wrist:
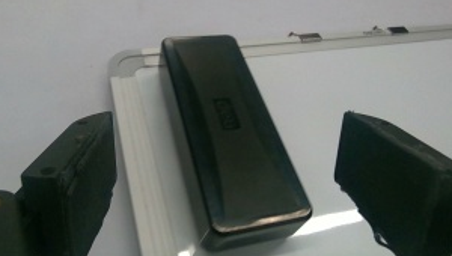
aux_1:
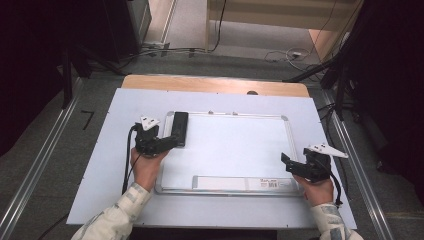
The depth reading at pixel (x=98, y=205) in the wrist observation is 81 millimetres.
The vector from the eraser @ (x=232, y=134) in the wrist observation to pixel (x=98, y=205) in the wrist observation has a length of 96 millimetres.
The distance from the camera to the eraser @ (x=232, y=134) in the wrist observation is 168 millimetres.
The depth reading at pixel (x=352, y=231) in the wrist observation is 187 millimetres.
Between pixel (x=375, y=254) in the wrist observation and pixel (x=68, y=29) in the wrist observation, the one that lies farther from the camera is pixel (x=68, y=29) in the wrist observation.
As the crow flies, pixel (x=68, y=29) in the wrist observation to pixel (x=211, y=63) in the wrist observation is 130 millimetres.
